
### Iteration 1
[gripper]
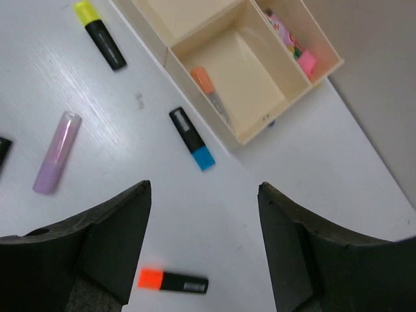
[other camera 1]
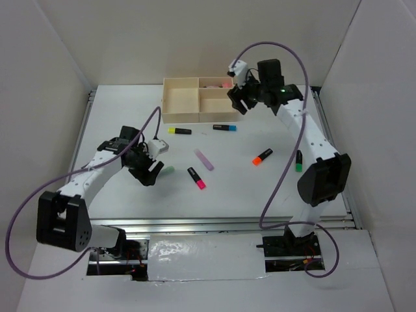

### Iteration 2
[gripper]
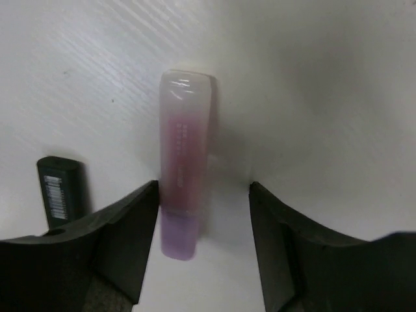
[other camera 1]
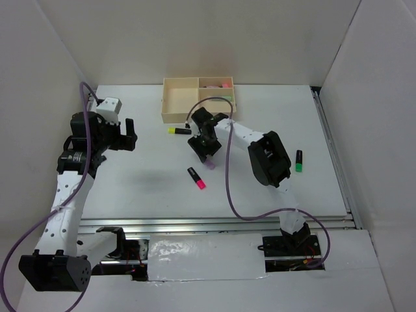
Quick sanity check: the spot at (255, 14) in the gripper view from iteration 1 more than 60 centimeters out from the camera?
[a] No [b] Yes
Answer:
[a]
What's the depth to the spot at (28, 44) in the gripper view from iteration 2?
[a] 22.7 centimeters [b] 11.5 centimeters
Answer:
[b]
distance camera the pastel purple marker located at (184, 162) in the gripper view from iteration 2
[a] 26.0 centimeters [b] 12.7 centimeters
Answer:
[b]
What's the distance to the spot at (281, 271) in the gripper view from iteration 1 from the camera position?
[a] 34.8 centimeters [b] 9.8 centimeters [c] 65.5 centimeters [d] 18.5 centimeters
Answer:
[b]
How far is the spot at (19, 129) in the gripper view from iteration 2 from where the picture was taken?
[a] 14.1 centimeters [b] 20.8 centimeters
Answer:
[a]
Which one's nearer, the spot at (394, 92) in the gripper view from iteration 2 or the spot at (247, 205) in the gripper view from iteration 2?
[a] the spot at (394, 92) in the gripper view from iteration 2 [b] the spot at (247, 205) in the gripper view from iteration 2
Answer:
[a]
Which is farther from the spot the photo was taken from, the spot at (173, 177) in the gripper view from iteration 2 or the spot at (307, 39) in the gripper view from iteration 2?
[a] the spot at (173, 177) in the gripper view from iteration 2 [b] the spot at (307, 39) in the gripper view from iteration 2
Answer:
[a]
